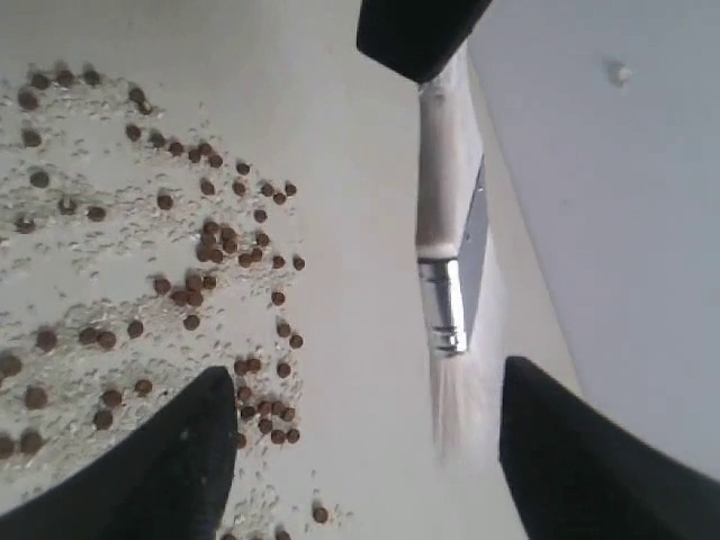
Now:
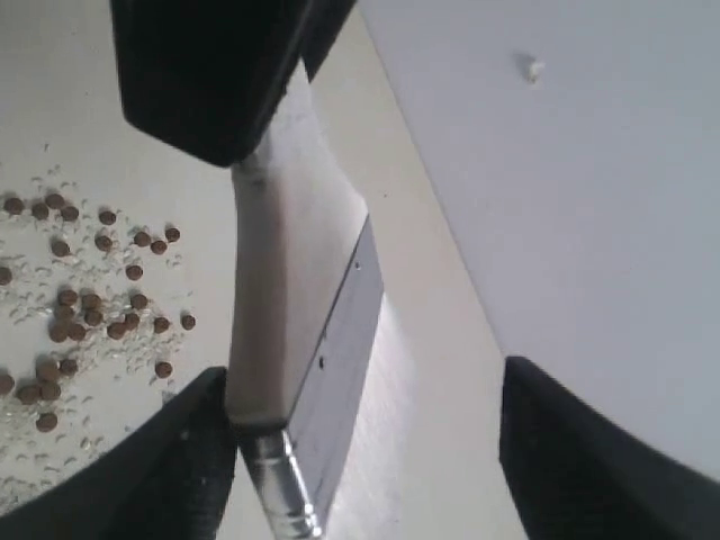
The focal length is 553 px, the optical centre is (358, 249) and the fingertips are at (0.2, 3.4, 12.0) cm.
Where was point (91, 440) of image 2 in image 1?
[222, 343]
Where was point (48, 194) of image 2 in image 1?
[201, 143]
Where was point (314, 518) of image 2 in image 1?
[460, 335]
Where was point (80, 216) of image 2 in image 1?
[223, 164]
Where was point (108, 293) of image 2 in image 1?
[240, 229]
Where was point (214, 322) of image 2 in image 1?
[318, 268]
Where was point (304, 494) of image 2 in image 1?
[454, 314]
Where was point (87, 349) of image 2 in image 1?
[222, 271]
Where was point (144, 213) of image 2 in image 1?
[271, 170]
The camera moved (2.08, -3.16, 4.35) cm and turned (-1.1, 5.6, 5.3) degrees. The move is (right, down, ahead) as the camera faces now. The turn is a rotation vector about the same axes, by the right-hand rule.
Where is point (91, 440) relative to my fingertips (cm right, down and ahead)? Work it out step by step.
Match in image 1: (222, 343)
Lens distortion: small
Corrected for the turn = (222, 343) rotated by (1.1, -5.6, -5.3) degrees = (173, 350)
Shift in y = 350 - 440 = -90 px
Pixels from centre = 350 - 249 = 101 px
Depth = (focal length · move down - pixels from centre · move ahead) / shift = (553 · (-3.16) - 101 · 4.35) / (-90) = (-1747.48 - 439.35) / (-90) = -2186.83 / (-90) = 24.3 cm
Right of the camera ≈ -11.6 cm
Down from the camera ≈ 8.3 cm
Offset = (right, down, depth) - fingertips = (-11.6, 8.3, 24.3) - (0.2, 3.4, 12.0) = (-11.8, 4.9, 12.3) cm
Between the fingers? no
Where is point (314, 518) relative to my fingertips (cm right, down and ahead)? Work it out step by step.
Match in image 1: (460, 335)
Lens distortion: small
Corrected for the turn = (460, 335) rotated by (1.1, -5.6, -5.3) degrees = (412, 316)
Shift in y = 316 - 518 = -202 px
Pixels from centre = 316 - 249 = 67 px
Depth = (focal length · move down - pixels from centre · move ahead) / shift = (553 · (-3.16) - 67 · 4.35) / (-202) = (-1747.48 - 291.45) / (-202) = -2038.93 / (-202) = 10.1 cm
Right of the camera = (x - centre x) · depth / focal length = (314 - 358) · 10.1 / 553 = -0.8 cm
Down from the camera = (y - centre y) · depth / focal length = (518 - 249) · 10.1 / 553 = 4.9 cm
Offset = (right, down, depth) - fingertips = (-0.8, 4.9, 10.1) - (0.2, 3.4, 12.0) = (-1.0, 1.5, -1.9) cm
Between the fingers? yes
